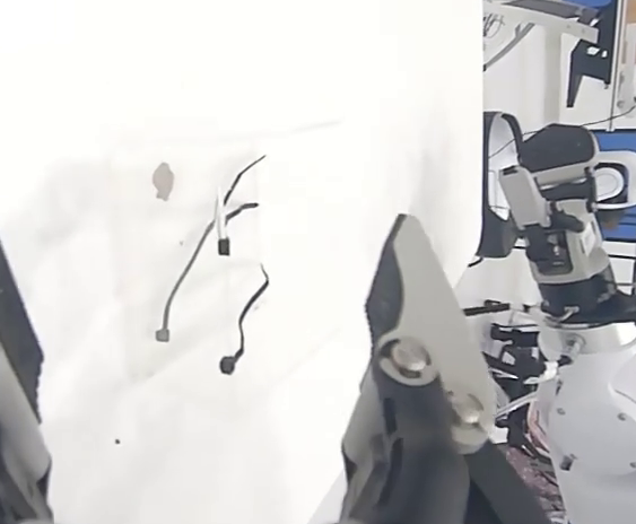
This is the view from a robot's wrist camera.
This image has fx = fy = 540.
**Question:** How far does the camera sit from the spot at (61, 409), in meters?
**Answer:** 0.165 m

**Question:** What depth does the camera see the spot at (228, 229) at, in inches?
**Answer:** 9.5 in

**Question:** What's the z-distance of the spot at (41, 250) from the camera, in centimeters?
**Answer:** 15.0 cm

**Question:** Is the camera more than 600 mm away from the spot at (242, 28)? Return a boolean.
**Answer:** false

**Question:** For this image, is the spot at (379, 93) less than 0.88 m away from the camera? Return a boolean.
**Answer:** true

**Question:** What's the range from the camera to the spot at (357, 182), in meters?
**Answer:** 0.370 m

